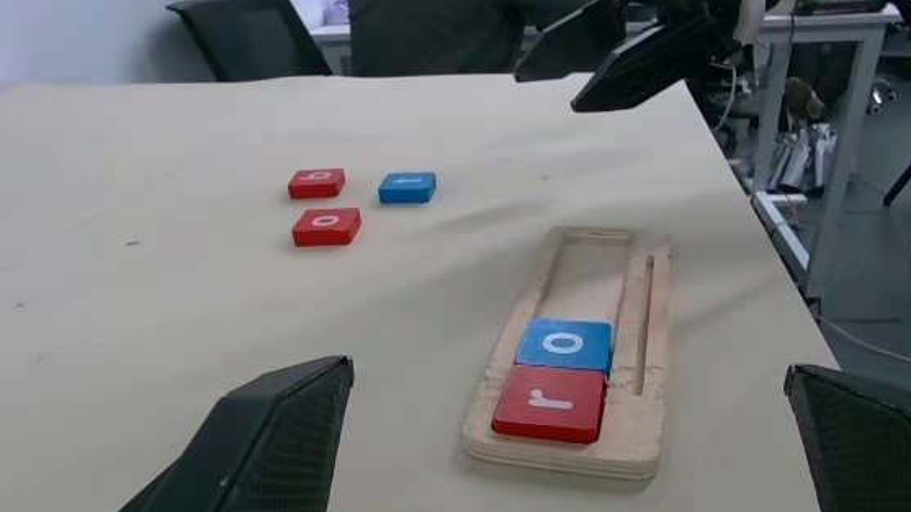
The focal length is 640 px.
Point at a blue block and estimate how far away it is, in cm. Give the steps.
Pixel: (553, 342)
Opposite edges: (524, 339), (610, 349)
Apparent size = √((610 − 524)² + (349 − 339)²) = 87 px
Actual size ≈ 3.0 cm
Depth = focal length × actual size ÷ apparent size = 640 × 3.0 ÷ 87 = 22.1 cm
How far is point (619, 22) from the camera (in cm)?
32.0
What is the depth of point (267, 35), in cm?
104.2
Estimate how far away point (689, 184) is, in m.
0.37
